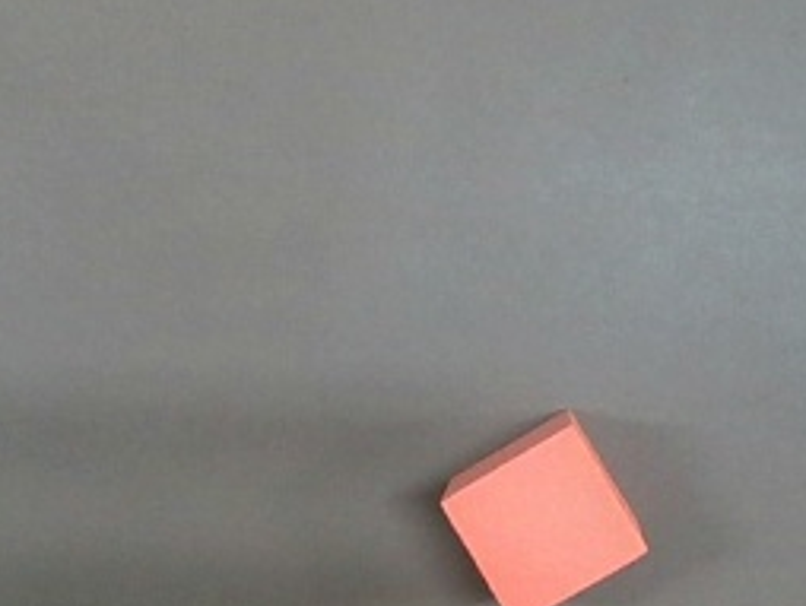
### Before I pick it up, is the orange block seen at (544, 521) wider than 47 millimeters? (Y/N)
Y

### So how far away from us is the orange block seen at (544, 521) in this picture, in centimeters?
about 48.6 centimeters

